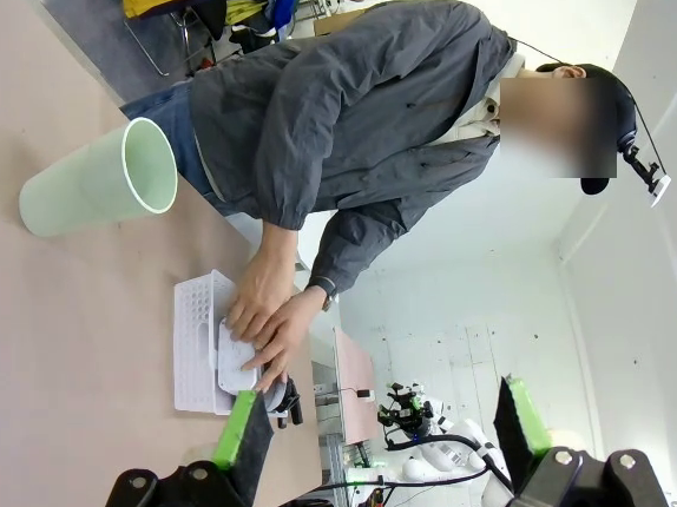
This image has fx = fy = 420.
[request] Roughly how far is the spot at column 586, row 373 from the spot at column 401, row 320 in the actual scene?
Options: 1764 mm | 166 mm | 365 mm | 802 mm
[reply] 1764 mm
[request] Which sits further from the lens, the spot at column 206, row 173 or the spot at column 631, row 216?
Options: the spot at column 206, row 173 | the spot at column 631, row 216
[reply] the spot at column 631, row 216
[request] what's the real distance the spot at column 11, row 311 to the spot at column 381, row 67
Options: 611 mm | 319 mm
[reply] 611 mm
